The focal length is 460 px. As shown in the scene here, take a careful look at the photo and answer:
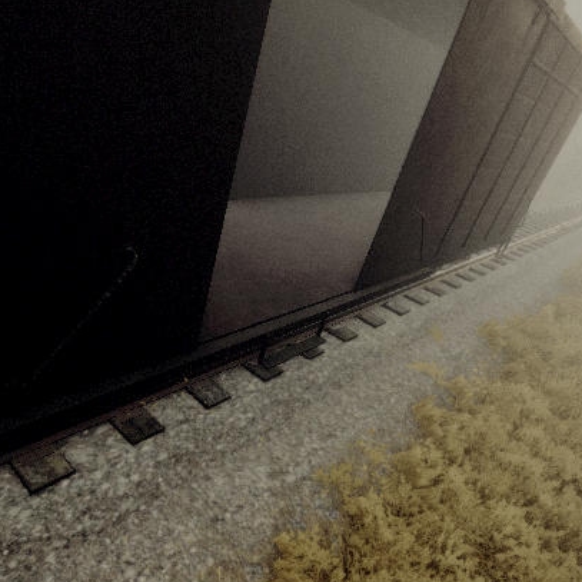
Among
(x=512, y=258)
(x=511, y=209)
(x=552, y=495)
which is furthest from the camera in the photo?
(x=512, y=258)

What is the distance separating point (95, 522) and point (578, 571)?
515 centimetres

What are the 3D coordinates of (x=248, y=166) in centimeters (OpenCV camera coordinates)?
(-83, -217, 852)

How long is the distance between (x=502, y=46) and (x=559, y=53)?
2.60 meters

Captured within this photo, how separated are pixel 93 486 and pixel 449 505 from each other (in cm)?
395

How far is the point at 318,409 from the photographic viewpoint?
5934mm

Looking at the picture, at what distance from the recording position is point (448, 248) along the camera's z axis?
848 centimetres

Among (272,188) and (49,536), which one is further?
(272,188)

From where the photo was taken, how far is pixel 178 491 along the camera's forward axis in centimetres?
407

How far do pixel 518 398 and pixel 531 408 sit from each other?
0.38 meters

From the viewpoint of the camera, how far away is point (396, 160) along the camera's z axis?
13249 mm

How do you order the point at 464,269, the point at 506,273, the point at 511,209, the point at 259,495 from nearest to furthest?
the point at 259,495 → the point at 511,209 → the point at 464,269 → the point at 506,273

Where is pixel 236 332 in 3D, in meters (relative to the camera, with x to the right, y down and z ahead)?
(-0.54, 0.41, 4.33)

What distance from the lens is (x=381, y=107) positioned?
37.2 ft

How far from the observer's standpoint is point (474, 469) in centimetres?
635

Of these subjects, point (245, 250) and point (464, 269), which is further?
point (464, 269)

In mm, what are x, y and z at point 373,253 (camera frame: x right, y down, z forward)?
(967, -411, 5917)

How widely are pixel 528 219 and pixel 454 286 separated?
49.0 feet

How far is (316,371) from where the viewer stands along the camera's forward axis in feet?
21.4

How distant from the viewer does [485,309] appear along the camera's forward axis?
37.3 ft

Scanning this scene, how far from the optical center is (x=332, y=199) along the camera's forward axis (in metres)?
10.8

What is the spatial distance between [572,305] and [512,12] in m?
9.43
